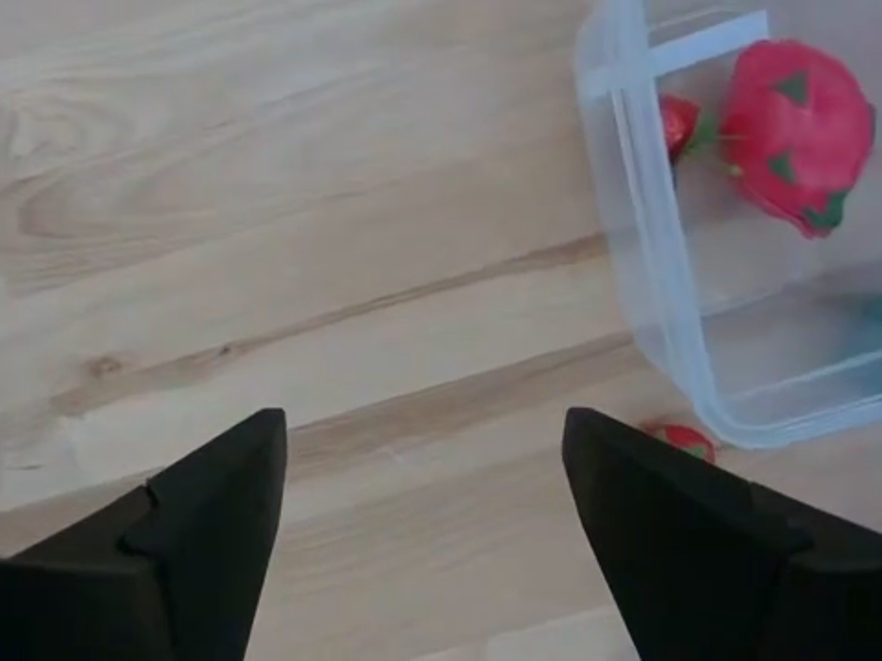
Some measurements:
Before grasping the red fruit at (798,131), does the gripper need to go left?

no

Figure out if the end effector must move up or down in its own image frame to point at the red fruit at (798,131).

up

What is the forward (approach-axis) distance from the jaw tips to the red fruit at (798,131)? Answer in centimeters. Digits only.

13.0

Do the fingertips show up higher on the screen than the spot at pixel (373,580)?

yes

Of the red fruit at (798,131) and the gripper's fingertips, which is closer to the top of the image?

the red fruit at (798,131)

